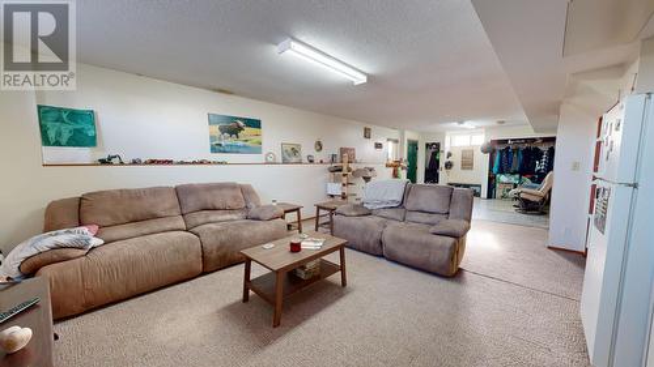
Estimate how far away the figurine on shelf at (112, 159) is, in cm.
288.9
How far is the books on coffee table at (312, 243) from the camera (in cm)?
229.1
